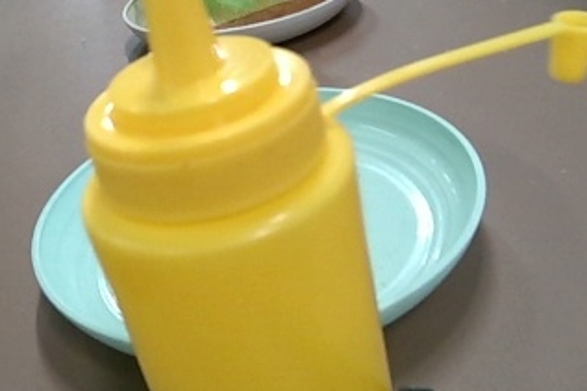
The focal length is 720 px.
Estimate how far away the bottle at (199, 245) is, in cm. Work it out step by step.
Actual span ≈ 4.1 cm
Edge pixels: (101, 261), (364, 219)
Span in pixels = √((364 − 101)² + (261 − 219)²) = 266 px
Distance from the camera = focal length × actual span ÷ span in pixels = 720 × 4.1 ÷ 266 = 11.1 cm
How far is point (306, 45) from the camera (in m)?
0.533
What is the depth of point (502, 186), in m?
0.336
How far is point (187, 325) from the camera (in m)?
0.107
